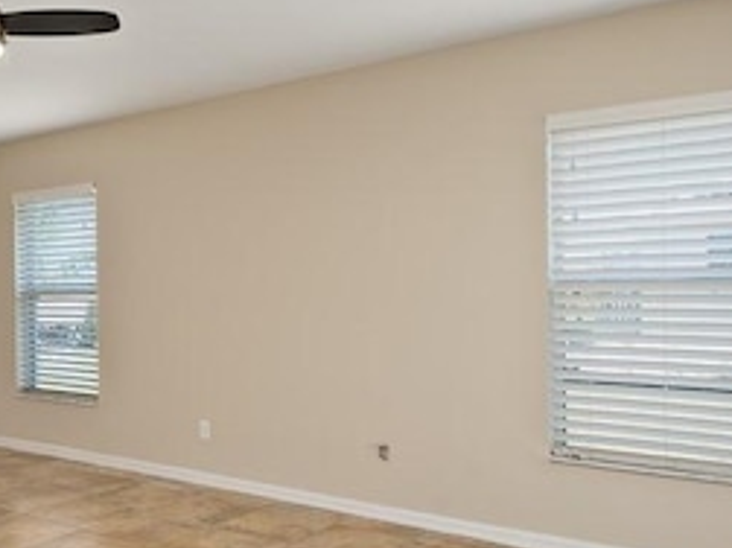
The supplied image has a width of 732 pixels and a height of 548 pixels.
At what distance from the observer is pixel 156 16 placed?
11.9 ft

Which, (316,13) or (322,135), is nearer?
(316,13)

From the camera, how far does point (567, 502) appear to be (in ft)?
13.4

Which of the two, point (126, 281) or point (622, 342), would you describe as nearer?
point (622, 342)

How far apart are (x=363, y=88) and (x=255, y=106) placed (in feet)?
2.46

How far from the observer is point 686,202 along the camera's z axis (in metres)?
3.92

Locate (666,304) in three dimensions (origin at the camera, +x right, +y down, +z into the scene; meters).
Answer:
(1.25, 0.15, 3.93)

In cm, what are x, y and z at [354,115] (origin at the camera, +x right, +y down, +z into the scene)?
(-12, -90, 466)

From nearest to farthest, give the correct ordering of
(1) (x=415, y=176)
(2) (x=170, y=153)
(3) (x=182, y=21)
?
(3) (x=182, y=21) → (1) (x=415, y=176) → (2) (x=170, y=153)

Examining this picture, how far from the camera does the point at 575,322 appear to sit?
13.5ft

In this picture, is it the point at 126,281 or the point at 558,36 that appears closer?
the point at 558,36

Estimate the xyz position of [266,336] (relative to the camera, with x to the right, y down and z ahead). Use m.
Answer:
(-0.65, 0.40, 4.92)

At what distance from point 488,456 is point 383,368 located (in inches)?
28.2

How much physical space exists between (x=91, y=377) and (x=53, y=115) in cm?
198

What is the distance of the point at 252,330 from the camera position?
497 centimetres

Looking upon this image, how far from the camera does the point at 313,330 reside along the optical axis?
15.6 ft

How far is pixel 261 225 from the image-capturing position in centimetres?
494

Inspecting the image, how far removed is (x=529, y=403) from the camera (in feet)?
13.7

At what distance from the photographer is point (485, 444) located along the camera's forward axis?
4.27 meters

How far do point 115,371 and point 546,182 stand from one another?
3.21 meters

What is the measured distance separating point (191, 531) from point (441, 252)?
2005 millimetres

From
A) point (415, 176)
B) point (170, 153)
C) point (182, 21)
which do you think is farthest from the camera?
point (170, 153)

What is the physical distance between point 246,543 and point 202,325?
1.68 metres
